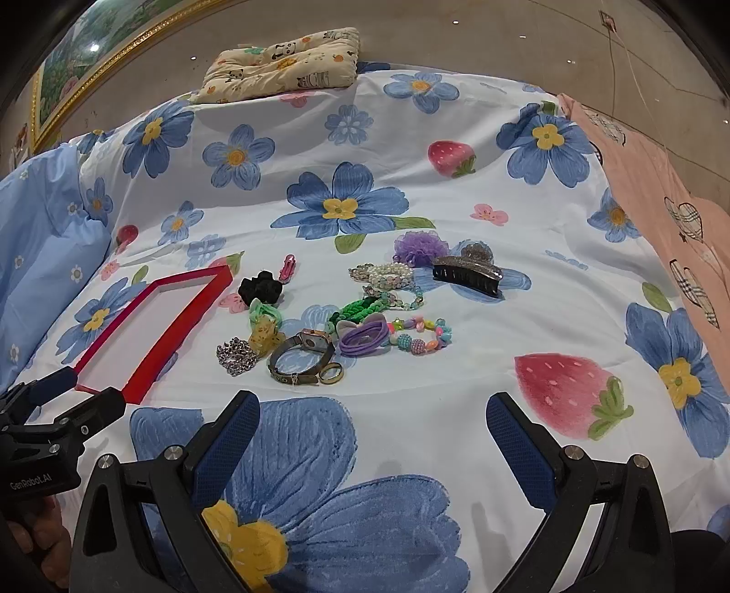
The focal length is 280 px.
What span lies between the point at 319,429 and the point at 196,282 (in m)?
0.410

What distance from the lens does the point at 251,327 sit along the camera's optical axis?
0.315m

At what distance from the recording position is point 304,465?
0.534ft

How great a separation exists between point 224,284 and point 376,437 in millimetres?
358

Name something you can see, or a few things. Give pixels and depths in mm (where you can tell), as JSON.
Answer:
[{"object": "blue cushion", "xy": [41, 237]}, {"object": "bead bracelet", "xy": [421, 337]}, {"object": "silver chain", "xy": [236, 355]}, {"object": "empty red-rimmed tray", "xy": [182, 319], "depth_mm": 311}, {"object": "pearl bracelet", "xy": [386, 273]}, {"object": "purple band", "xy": [362, 340]}]

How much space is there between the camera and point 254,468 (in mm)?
158

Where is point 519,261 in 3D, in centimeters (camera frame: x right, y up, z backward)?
(22.5, 7.8, -37.8)

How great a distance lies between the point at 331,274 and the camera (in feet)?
1.268

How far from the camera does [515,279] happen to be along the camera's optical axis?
1.114 ft

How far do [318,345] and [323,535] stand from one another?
0.180 metres

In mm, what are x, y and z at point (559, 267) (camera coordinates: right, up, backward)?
(285, 69, -353)

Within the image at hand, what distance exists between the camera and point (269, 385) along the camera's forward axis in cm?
24.3

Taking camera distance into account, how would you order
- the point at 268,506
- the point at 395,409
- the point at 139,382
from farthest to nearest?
the point at 139,382 > the point at 395,409 > the point at 268,506

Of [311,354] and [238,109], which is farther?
[238,109]

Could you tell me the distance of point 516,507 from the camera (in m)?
0.129

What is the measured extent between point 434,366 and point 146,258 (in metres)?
0.712

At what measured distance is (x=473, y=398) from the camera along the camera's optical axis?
0.645ft

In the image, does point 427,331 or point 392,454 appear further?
point 427,331
